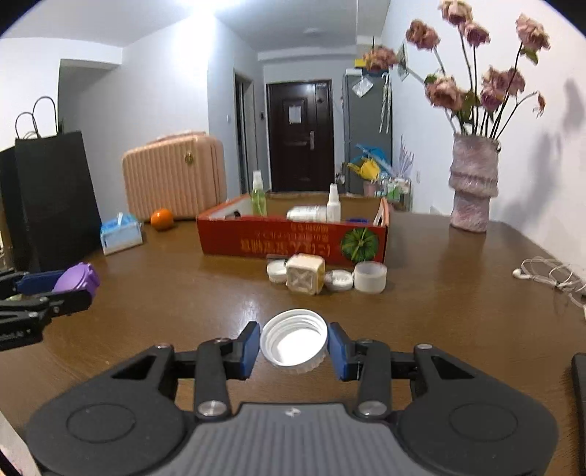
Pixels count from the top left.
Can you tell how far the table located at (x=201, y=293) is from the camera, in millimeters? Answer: The table located at (x=201, y=293) sits about 370 millimeters away.
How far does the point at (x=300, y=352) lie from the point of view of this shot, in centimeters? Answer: It's about 14.3 centimeters away.
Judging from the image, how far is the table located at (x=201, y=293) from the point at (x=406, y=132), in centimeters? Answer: I get 236.4 centimeters.
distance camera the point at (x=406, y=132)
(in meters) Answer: The depth is 2.071 meters.
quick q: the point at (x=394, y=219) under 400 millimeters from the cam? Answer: No
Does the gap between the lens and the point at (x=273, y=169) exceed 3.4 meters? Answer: Yes
